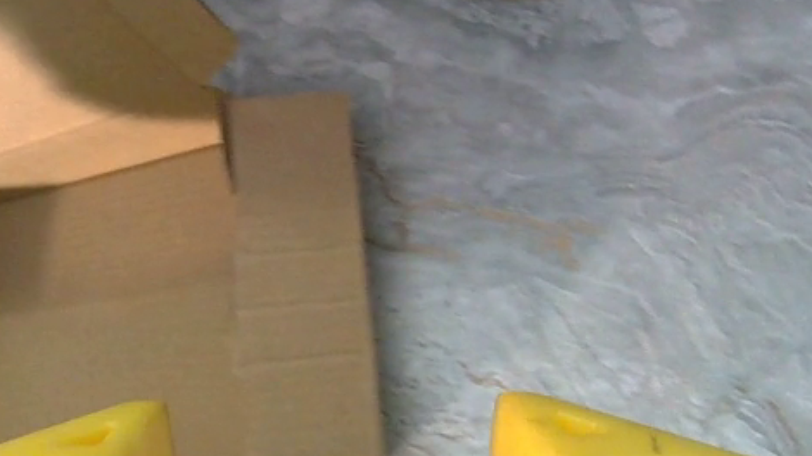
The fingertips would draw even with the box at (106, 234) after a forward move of 18.4cm.
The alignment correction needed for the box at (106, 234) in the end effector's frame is 9.5cm to the left and 7.6cm down.
